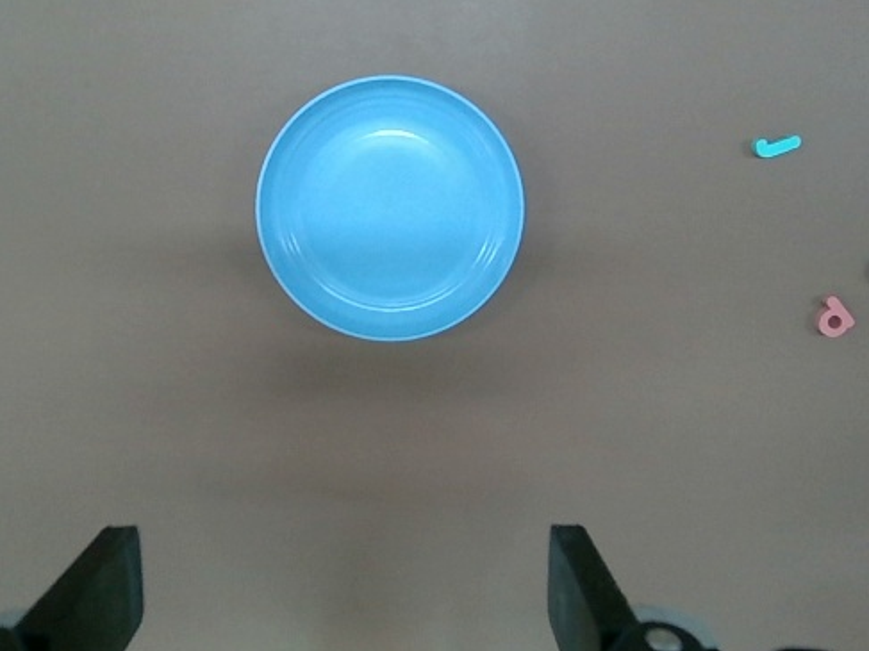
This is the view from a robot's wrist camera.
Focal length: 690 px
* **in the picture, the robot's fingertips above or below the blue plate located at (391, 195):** below
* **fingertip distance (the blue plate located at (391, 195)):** 38.4 centimeters
